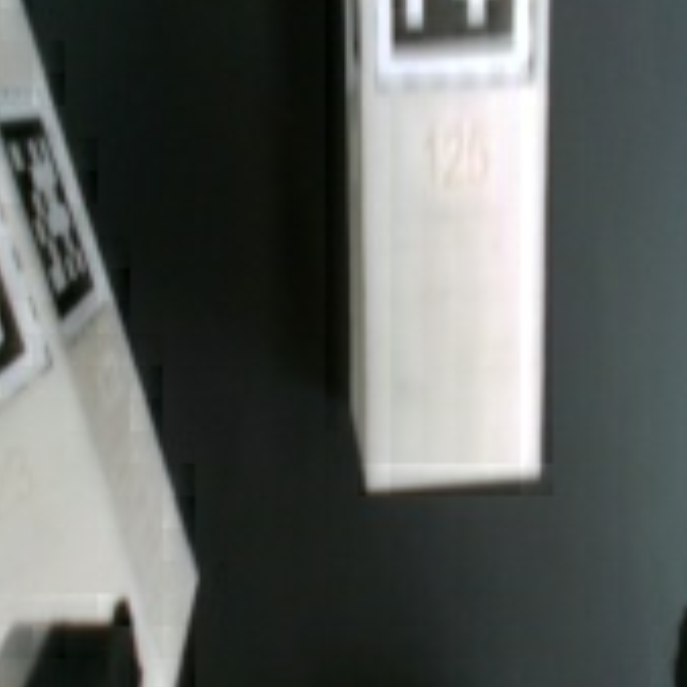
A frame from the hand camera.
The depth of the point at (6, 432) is 10.2 centimetres.
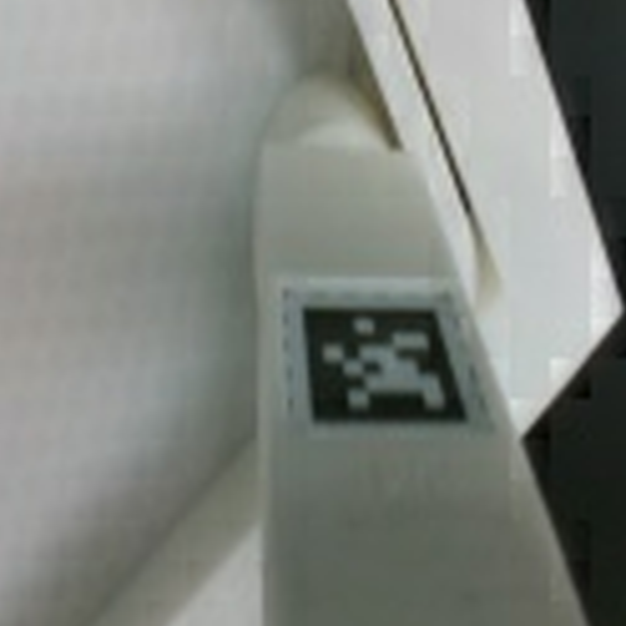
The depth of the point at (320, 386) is 10.4 centimetres.
